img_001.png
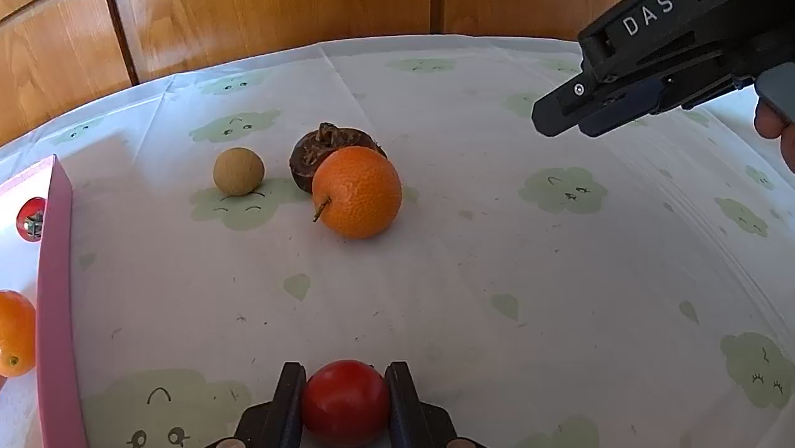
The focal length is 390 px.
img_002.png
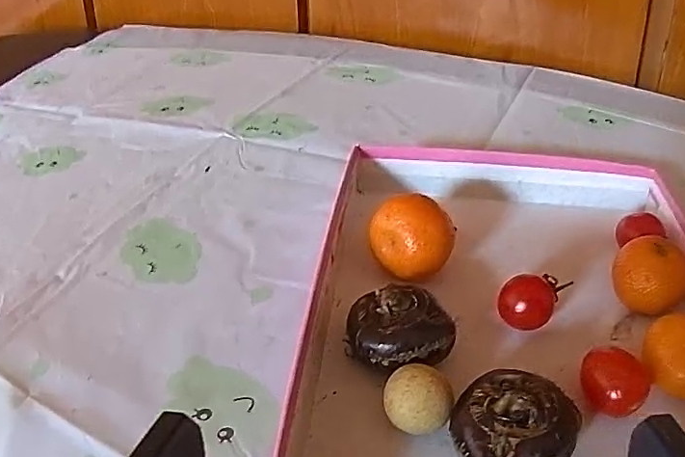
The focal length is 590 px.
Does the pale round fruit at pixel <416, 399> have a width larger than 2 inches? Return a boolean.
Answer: False
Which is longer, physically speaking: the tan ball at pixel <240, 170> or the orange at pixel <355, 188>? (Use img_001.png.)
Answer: The orange
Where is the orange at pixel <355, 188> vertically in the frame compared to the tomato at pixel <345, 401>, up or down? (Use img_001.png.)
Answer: Up
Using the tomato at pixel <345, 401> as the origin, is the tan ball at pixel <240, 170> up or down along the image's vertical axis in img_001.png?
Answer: Up
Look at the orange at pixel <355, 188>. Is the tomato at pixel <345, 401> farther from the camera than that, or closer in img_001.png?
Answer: Closer
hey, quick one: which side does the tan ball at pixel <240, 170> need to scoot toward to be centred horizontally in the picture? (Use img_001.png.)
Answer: Right
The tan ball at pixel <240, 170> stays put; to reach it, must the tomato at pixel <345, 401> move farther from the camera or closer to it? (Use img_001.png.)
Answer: Farther
